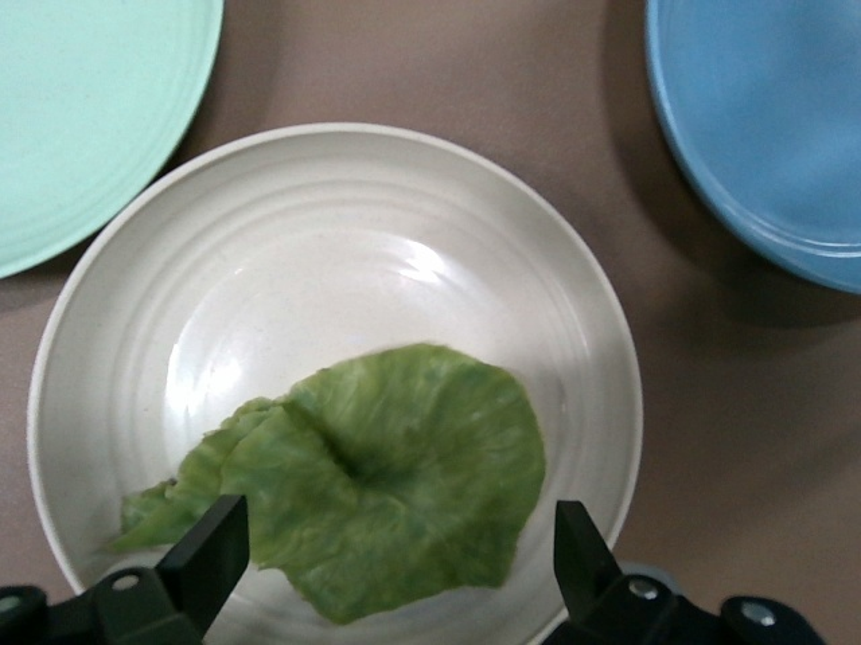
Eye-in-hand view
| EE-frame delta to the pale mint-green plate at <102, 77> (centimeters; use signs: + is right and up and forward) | -10.2, +14.6, +2.3 |
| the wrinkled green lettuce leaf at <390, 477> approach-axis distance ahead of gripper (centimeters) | 1.5 |
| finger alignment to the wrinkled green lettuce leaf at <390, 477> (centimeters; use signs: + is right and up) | -0.5, +1.0 |
